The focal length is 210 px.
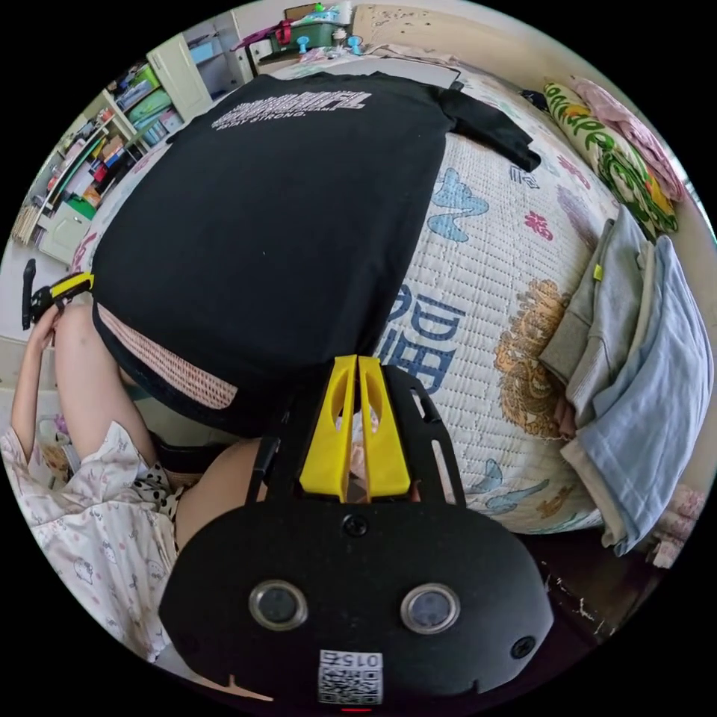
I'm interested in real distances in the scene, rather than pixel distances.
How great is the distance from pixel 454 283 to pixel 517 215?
0.221 metres

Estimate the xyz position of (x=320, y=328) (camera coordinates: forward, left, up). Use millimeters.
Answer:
(222, 43, 39)

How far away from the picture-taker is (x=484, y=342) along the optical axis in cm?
23.5

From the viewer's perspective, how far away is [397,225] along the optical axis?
23.2cm

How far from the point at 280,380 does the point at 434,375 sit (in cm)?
17.9

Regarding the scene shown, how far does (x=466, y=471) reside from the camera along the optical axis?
229mm

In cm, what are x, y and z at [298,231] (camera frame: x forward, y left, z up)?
(22.8, 7.8, 16.8)

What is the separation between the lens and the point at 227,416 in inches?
10.16

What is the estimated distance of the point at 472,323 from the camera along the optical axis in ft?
0.780

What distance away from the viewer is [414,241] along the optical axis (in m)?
0.235

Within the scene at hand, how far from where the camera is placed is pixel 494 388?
0.231 metres

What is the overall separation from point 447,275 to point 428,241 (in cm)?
5.4

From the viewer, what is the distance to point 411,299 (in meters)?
0.239

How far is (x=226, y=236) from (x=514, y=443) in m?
0.489

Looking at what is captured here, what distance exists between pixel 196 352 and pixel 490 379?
1.255ft

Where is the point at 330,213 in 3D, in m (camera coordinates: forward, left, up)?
(0.229, 0.038, 0.195)

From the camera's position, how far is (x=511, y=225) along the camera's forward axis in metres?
0.244

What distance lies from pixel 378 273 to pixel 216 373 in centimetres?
23.8
